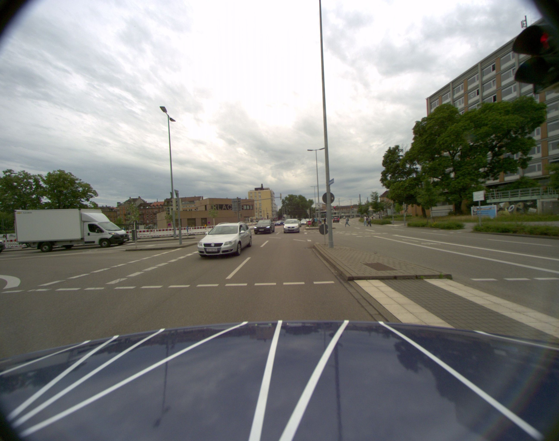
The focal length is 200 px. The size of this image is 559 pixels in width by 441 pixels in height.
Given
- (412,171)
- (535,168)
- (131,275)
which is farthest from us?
(535,168)

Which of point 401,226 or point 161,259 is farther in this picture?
point 401,226

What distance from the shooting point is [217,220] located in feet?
155

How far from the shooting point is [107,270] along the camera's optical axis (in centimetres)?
766

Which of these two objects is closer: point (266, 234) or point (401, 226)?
point (266, 234)

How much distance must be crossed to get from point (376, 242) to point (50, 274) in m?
16.7

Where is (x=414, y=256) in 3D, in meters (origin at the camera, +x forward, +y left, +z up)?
(8.67, -5.92, -1.47)

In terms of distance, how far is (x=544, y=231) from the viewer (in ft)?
38.9

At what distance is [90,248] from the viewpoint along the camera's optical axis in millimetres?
16939

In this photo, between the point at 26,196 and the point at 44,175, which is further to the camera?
the point at 44,175

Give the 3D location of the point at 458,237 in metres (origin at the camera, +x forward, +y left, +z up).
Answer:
(14.91, -13.51, -1.12)

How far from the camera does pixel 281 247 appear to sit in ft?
41.6

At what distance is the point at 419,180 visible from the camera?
1399 inches

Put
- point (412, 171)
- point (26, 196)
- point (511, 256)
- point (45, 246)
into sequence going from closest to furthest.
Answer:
point (511, 256), point (45, 246), point (412, 171), point (26, 196)

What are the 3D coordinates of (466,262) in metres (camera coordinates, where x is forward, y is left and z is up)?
(7.18, -6.78, -1.45)

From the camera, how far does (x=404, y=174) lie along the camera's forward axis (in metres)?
38.1

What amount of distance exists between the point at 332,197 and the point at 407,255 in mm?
4261

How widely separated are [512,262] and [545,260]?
4.90 feet

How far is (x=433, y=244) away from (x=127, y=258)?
701 inches

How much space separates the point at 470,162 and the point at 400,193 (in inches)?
392

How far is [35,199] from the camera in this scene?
56884 millimetres

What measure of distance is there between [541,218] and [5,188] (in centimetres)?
11036

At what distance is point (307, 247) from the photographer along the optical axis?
12.0m
